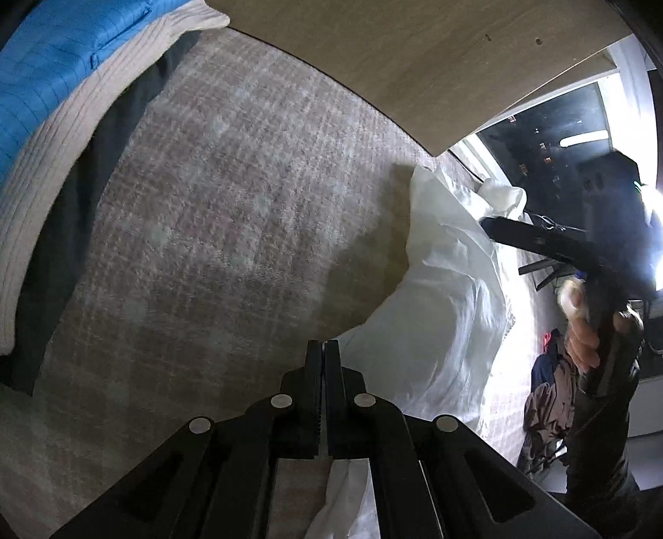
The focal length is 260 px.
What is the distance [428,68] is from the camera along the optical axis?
0.18 meters

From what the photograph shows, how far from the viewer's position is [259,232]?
13.5 centimetres

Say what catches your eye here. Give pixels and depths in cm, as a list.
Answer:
- checked bed cover [225, 211]: 12.6 cm

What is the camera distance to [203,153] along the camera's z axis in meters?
0.12

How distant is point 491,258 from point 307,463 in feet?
0.58

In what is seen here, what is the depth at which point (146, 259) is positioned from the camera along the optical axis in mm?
99

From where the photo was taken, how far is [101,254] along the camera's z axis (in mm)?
85

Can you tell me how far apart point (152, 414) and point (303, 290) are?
0.336 feet

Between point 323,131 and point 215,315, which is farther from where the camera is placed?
point 323,131

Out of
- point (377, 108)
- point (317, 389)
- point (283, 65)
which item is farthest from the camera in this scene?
point (377, 108)

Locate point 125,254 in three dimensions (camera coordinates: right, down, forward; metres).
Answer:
(-0.093, -0.007, 0.093)

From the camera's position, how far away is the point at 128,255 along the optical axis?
93 mm

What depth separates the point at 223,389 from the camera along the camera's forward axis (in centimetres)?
10.8

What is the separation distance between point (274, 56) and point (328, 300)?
0.664ft

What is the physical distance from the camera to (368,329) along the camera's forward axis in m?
0.13

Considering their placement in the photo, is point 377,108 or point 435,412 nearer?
point 435,412

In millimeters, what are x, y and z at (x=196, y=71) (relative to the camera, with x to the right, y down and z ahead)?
(-90, -135, 123)

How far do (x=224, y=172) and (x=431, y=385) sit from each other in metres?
0.15
